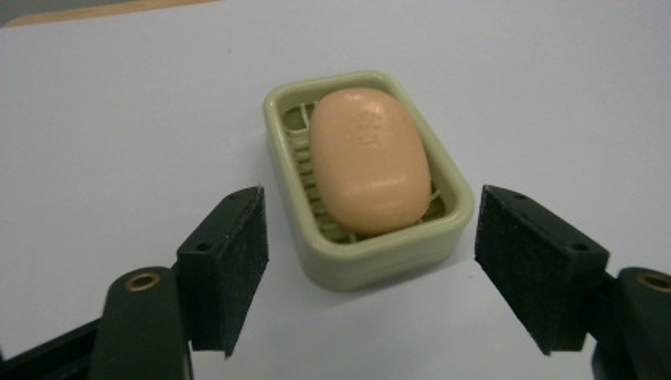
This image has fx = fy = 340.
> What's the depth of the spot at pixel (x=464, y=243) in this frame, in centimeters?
The depth is 18.4 centimeters.
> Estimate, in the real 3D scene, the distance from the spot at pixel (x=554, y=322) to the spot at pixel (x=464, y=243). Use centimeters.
The distance is about 11.8 centimeters.
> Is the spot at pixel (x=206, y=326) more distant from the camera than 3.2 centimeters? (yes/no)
Yes.
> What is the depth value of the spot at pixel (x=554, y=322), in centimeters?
Maybe 6.9 centimeters.
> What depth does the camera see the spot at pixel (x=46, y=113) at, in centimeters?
I'd estimate 23.6 centimeters.
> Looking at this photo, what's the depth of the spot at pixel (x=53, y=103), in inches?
Roughly 9.5 inches from the viewpoint.
